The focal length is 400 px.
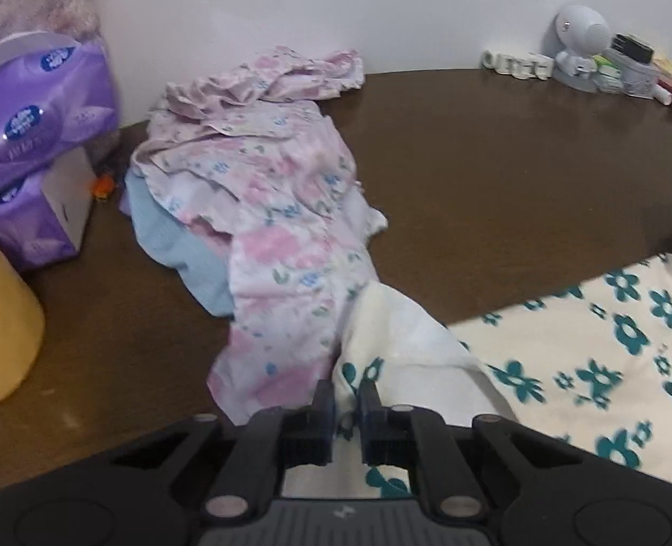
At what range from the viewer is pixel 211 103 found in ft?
1.012

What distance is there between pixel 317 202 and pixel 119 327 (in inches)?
5.45

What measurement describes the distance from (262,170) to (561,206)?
0.228 meters

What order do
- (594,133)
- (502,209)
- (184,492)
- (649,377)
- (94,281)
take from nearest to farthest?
(184,492), (649,377), (94,281), (502,209), (594,133)

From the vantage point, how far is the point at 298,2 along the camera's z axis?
1.209ft

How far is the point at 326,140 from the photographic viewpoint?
0.197m

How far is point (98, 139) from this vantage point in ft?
1.027

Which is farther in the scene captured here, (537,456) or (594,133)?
(594,133)

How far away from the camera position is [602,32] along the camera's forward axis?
0.384m

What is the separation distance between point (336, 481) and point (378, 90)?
15.39 inches

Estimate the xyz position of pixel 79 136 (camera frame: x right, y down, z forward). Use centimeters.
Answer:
(-17.2, -9.4, 21.5)

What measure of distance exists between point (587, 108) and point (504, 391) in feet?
1.446

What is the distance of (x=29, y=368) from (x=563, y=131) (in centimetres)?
51.6

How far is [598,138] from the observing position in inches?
13.98

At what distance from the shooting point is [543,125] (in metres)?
0.363

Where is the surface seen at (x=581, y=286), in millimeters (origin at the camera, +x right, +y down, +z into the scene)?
(155, 7, 215)

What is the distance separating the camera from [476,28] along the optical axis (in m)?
0.436

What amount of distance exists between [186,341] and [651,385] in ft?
0.867

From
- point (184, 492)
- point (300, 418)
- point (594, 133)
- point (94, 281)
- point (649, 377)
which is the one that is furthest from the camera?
point (594, 133)

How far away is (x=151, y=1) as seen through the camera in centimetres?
31.5

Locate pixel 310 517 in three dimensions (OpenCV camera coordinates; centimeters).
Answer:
(-0.4, 3.9, 5.5)

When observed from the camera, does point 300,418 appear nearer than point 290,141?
Yes
